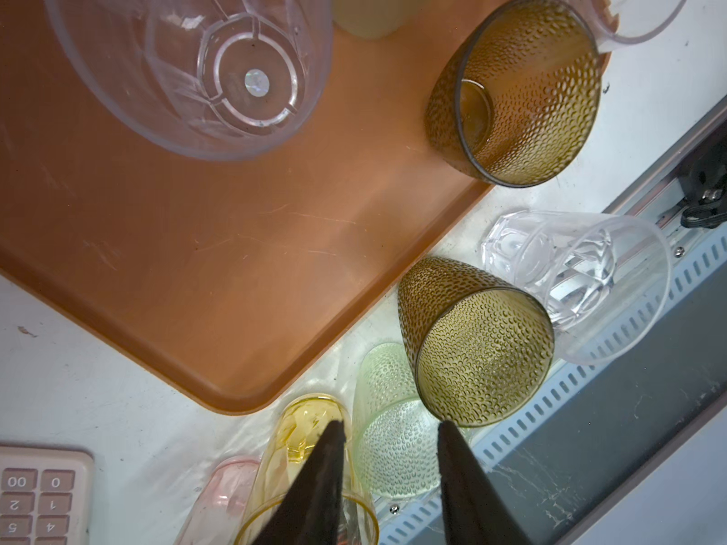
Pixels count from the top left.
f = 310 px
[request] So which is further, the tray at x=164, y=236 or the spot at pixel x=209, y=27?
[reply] the tray at x=164, y=236
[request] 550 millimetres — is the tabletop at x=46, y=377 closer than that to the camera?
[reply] yes
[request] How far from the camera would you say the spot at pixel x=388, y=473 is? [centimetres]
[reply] 19.0 centimetres
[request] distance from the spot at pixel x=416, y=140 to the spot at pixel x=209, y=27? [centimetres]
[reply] 13.2 centimetres
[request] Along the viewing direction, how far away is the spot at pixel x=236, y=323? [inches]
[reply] 9.0 inches
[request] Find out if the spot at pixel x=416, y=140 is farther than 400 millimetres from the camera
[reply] no
